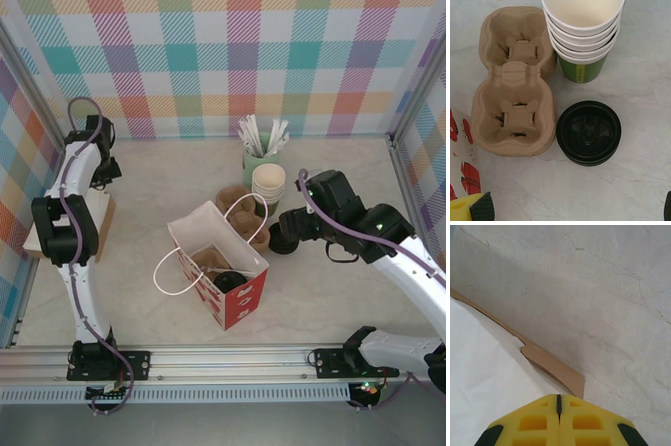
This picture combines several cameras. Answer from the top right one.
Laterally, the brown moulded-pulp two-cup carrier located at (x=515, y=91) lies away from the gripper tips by 8.4 cm to the left.
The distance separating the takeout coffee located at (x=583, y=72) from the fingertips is 26.0 cm.
